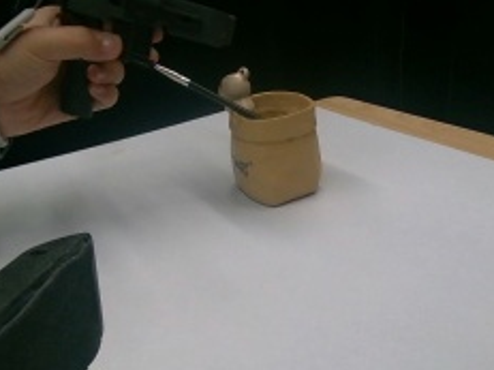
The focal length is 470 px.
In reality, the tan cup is 71 mm wide.
